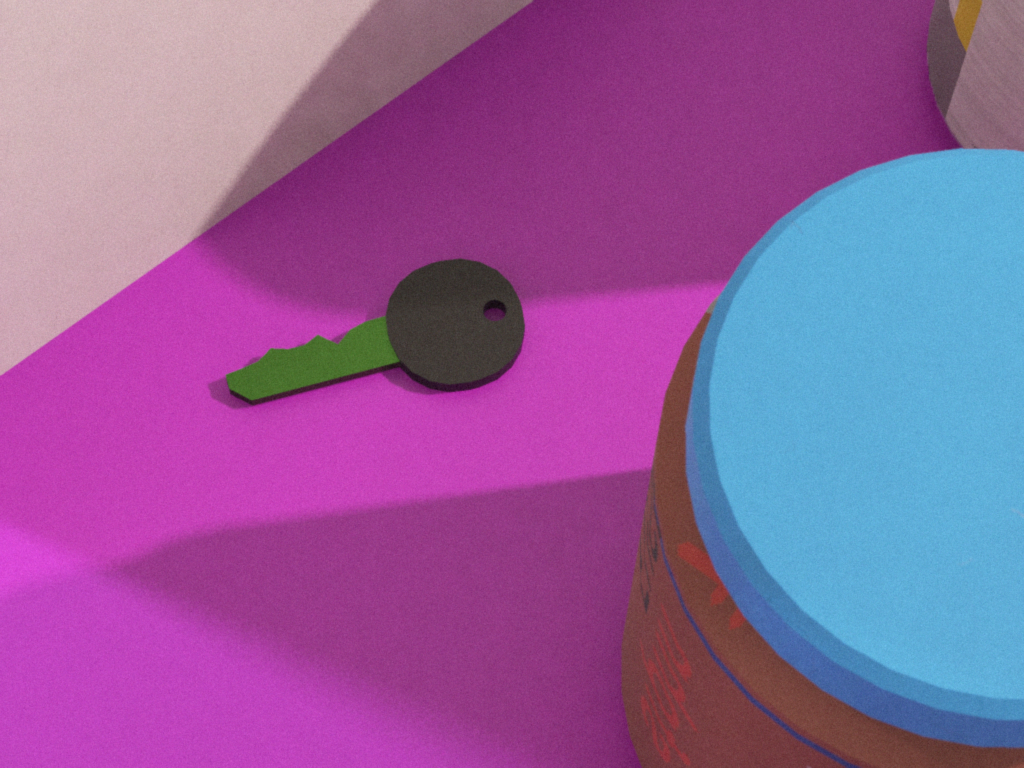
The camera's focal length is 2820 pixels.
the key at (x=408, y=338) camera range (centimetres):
47.1
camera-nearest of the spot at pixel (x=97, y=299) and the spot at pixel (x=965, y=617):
spot at pixel (x=965, y=617)
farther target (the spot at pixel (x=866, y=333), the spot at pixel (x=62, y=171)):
spot at pixel (x=62, y=171)
